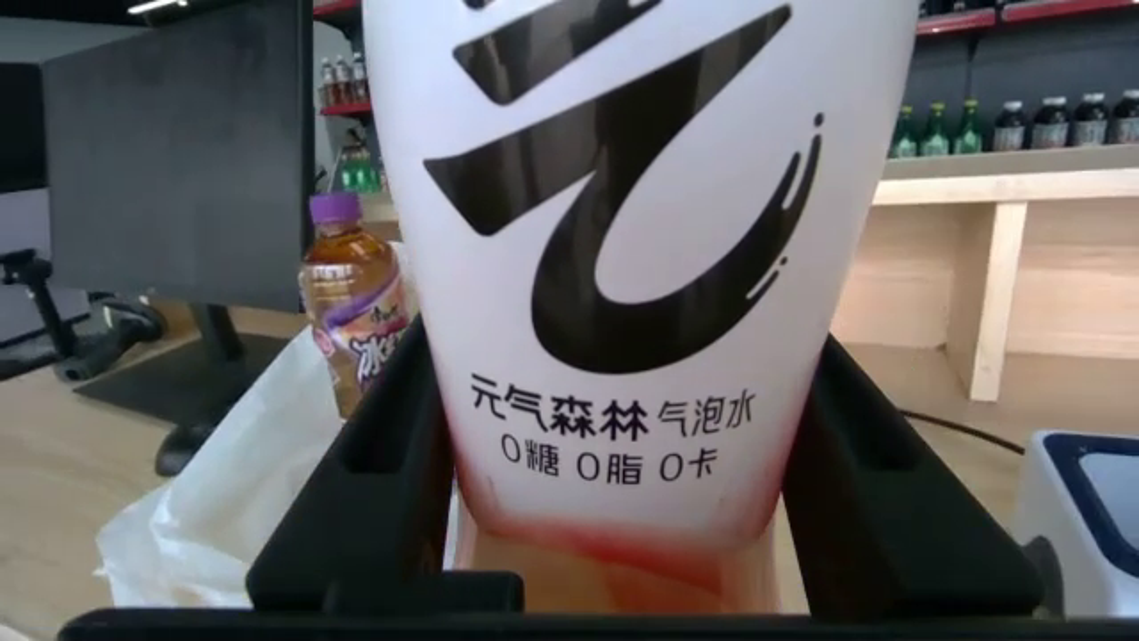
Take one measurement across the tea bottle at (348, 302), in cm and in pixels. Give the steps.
Physical span ≈ 6.1 cm
Edge pixels: (306, 313), (403, 290)
Apparent span = √((403 − 306)² + (313 − 290)²) = 100 px
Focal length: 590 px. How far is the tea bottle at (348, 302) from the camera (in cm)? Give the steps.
Depth = focal length × physical span ÷ apparent span = 590 × 6.1 ÷ 100 = 36.0 cm
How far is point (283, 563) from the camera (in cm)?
6.7
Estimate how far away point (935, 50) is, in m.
1.720
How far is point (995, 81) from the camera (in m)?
1.686
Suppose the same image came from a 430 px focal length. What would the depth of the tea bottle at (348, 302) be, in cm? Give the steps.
Depth = focal length × physical span ÷ apparent span = 430 × 6.1 ÷ 100 = 26.2 cm
